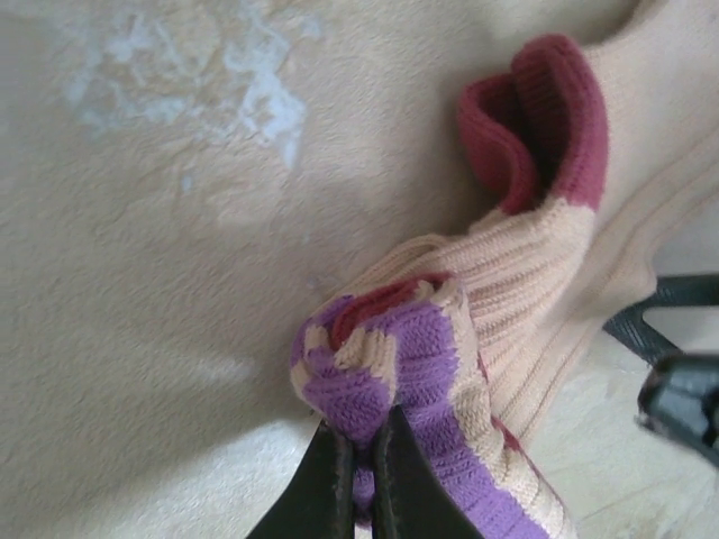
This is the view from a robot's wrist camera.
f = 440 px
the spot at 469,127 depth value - 102 mm
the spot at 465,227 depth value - 118 mm
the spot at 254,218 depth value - 90 mm
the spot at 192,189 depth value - 83 mm
